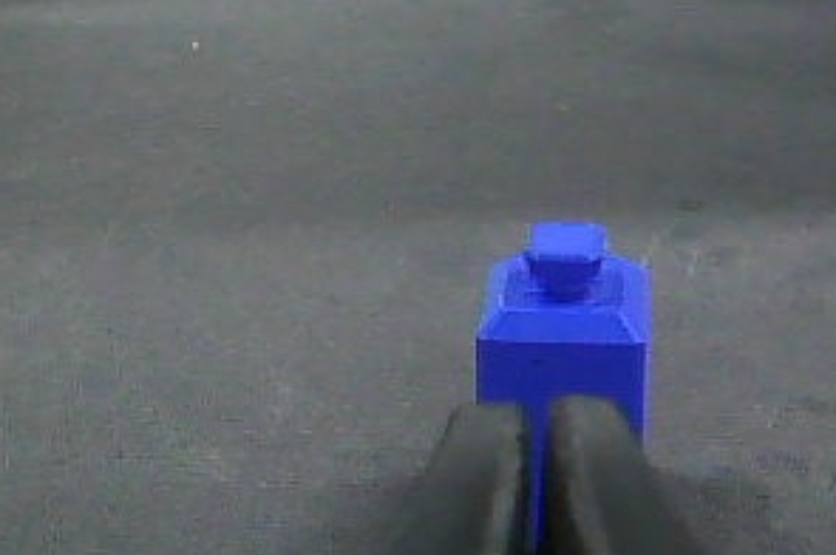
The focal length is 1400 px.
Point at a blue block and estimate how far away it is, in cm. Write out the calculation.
Location: (568, 315)
Endpoints: (477, 380), (644, 380)
Apparent span = 644 − 477 = 167 px
True span ≈ 4.6 cm
Depth = focal length × true span / apparent span = 1400 × 4.6 / 167 = 38.6 cm
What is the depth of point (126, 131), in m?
0.73
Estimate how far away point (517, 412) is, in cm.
12.3
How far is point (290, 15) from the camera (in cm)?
93.1
